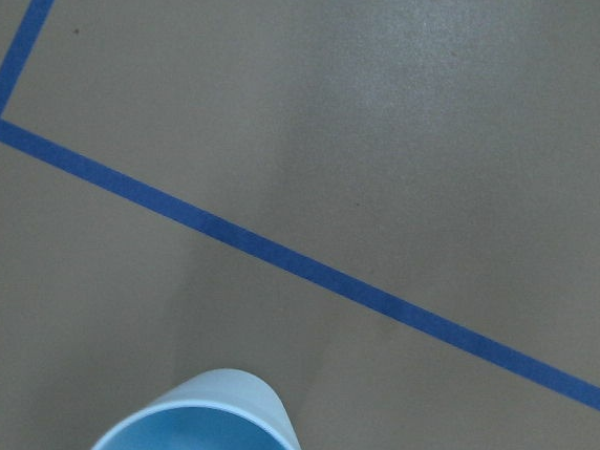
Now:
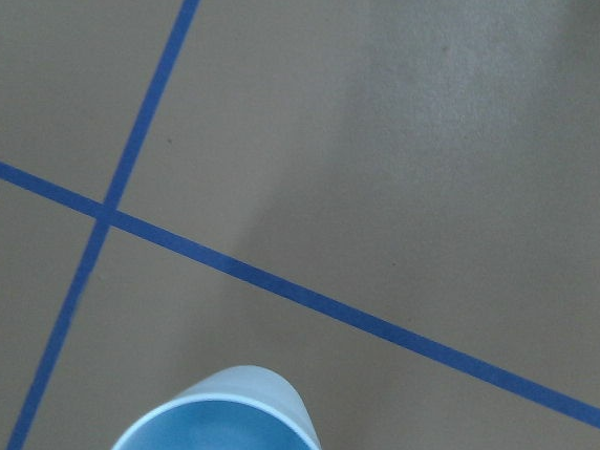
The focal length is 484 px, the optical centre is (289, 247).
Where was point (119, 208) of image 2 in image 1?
[4, 116]
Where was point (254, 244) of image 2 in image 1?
[185, 173]
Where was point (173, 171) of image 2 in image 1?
[80, 71]
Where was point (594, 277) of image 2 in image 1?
[588, 230]
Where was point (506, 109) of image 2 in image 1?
[502, 22]
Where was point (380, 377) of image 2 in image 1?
[335, 342]
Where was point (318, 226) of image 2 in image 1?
[267, 153]
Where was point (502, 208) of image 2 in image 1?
[491, 143]
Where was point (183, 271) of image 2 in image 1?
[90, 203]
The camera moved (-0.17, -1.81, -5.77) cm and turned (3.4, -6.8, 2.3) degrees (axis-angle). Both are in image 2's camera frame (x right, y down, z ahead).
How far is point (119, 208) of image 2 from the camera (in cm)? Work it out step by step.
Match in image 1: (4, 116)
Lens distortion: small
With the camera's turn undone = (4, 116) rotated by (-3.4, 6.8, -2.3) degrees = (76, 163)
Parallax in y = 163 - 208 = -45 px
Pixels from centre = 163 - 247 = -84 px
Depth = (focal length * move down - pixels from centre * move ahead) / parallax = (484 * (-1.81) - (-84) * (-5.77)) / (-45) = (-876.04 - 484.68) / (-45) = -1360.72 / (-45) = 30.2 cm
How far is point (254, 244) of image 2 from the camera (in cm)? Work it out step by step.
Match in image 1: (185, 173)
Lens distortion: small
With the camera's turn undone = (185, 173) rotated by (-3.4, 6.8, -2.3) degrees = (242, 206)
Parallax in y = 206 - 244 = -38 px
Pixels from centre = 206 - 247 = -41 px
Depth = (focal length * move down - pixels from centre * move ahead) / parallax = (484 * (-1.81) - (-41) * (-5.77)) / (-38) = (-876.04 - 236.57) / (-38) = -1112.61 / (-38) = 29.3 cm
